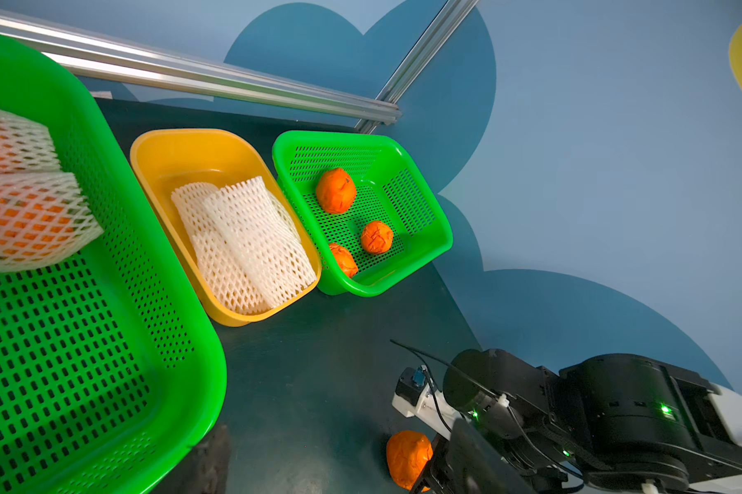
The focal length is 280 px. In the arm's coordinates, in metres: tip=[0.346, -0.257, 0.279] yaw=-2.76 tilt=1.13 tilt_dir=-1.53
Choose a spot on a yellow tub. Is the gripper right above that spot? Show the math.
Yellow tub: pixel (174, 157)
Spot straight below the gripper: (193, 435)
Error right in the image ≈ -0.102 m
Error up in the image ≈ 0.285 m
Image right, in the arm's axes = (cos(yaw), sin(yaw)) = (cos(-2.76), sin(-2.76)) = (-0.928, -0.372)
Image up, in the arm's axes = (-sin(yaw), cos(yaw)) = (0.372, -0.928)
Move = error right × image right + error up × image up = -0.102 × (-0.928, -0.372) + 0.285 × (0.372, -0.928) = (0.201, -0.227) m
New position = tip + move = (0.346, -0.257) + (0.201, -0.227) = (0.547, -0.484) m
Length of the move = √(0.201² + (-0.227)²) = 0.303 m
Lined up (within 0.02 m)? 0.303 ≥ 0.02, so no
